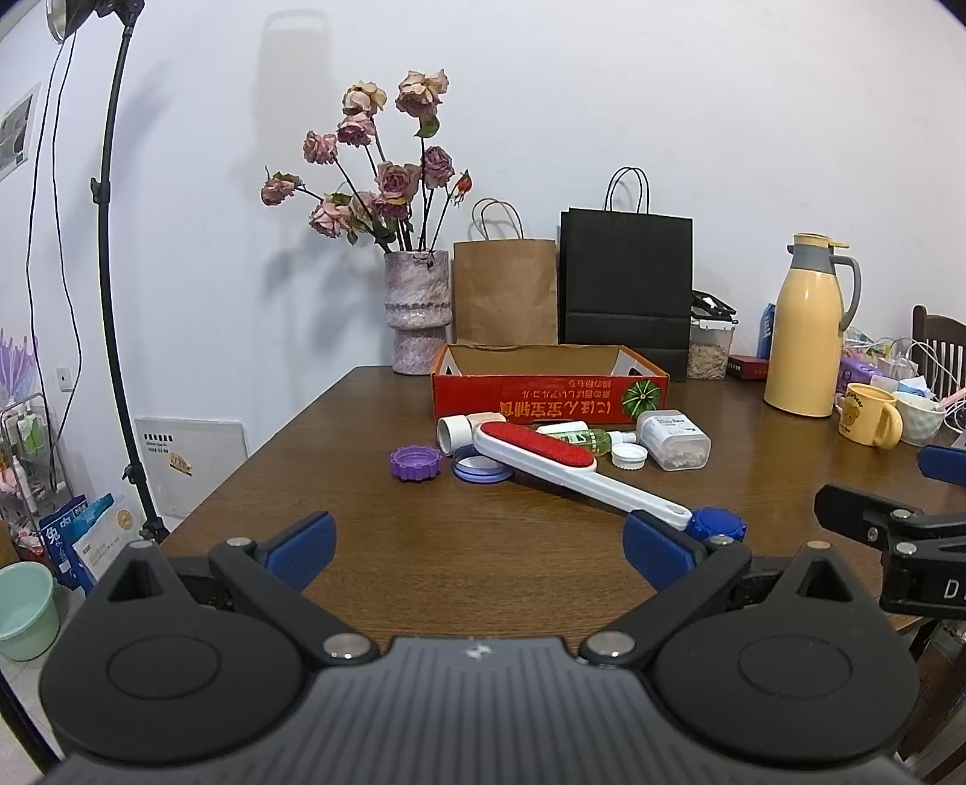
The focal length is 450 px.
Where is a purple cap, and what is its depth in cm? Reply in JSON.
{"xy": [410, 464], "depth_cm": 46.2}
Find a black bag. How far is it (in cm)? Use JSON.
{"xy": [625, 265], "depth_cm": 80.2}
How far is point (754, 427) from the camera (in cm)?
60.0
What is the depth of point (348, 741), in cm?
3.9
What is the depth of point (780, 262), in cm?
87.6
